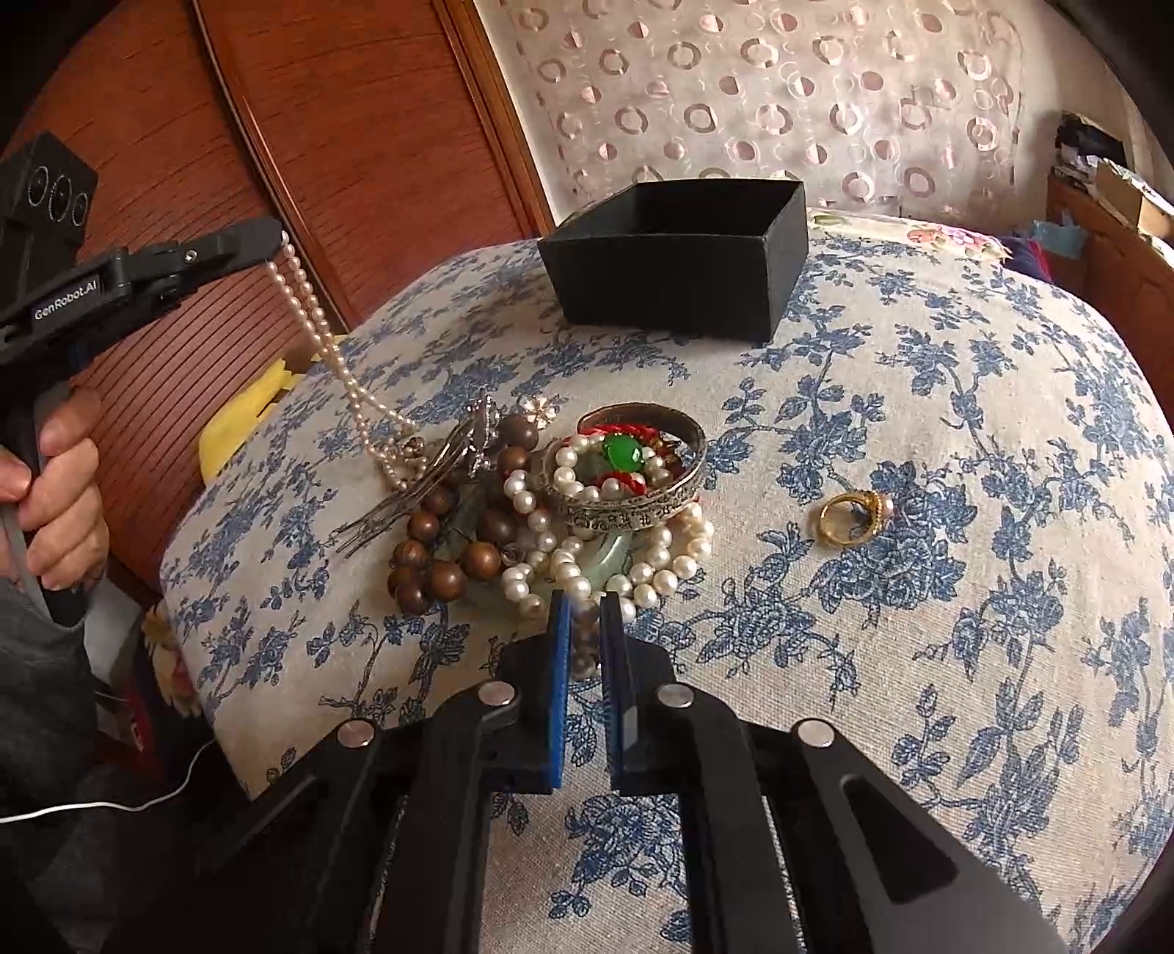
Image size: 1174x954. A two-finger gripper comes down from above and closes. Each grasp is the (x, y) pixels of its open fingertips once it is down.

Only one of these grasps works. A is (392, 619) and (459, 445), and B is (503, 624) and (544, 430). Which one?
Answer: B

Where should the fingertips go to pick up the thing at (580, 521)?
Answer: [[518, 626], [544, 431]]

